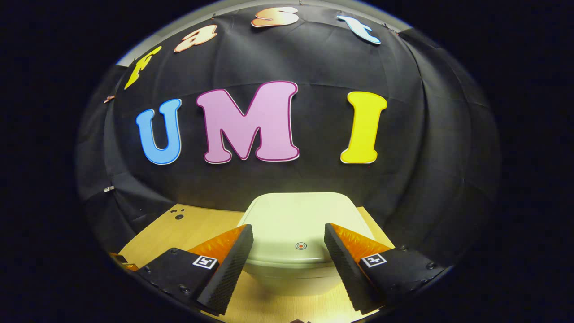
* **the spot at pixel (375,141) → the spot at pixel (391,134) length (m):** 0.09
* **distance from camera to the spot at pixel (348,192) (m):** 0.56
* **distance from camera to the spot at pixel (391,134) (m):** 0.43
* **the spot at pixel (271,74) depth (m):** 0.37
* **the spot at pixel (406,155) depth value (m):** 0.46
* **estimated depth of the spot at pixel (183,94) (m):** 0.38
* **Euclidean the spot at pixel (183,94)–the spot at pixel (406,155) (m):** 0.96
